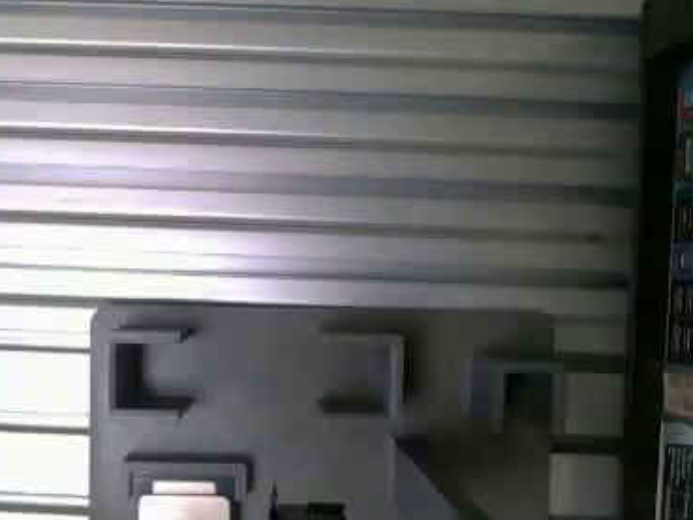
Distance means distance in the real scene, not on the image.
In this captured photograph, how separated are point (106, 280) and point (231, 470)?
0.352ft

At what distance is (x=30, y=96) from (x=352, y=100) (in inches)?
6.03

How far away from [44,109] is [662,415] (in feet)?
1.047

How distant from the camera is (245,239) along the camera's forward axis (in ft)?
1.153

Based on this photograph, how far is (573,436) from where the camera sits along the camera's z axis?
1.204 feet

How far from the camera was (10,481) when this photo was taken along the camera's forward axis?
336mm

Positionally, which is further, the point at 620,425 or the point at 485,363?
the point at 620,425

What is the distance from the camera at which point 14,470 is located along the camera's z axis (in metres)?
0.336

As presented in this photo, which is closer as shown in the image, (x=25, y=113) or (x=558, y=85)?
(x=25, y=113)

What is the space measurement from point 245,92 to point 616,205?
0.603 feet

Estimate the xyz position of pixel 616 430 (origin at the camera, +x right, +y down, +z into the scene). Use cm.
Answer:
(12.8, 8.2, 36.9)

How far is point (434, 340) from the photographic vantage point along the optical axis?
1.164ft

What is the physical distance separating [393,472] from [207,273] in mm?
128

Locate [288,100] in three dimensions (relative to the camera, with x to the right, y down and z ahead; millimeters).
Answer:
(-28, -75, 356)

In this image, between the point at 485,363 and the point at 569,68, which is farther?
the point at 569,68

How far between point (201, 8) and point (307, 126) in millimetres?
75

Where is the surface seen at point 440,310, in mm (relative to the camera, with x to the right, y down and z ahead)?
(43, 24, 356)

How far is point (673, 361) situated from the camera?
34.6cm

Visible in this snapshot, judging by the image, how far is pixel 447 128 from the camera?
363 millimetres

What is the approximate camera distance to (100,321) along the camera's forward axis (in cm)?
33.8

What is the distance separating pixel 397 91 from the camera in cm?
36.1
